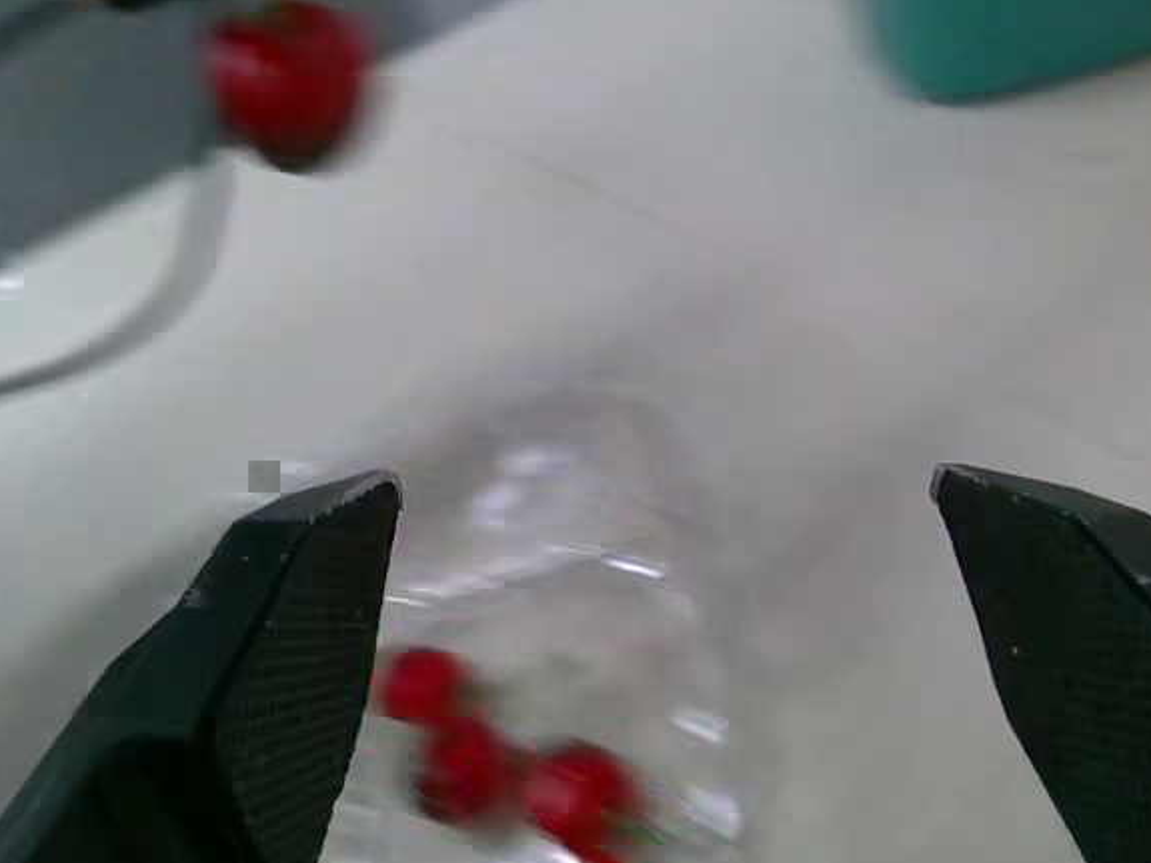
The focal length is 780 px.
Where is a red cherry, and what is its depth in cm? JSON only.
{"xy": [581, 789], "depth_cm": 20.2}
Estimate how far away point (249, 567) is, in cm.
6.9
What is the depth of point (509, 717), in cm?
25.6
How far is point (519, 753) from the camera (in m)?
0.234
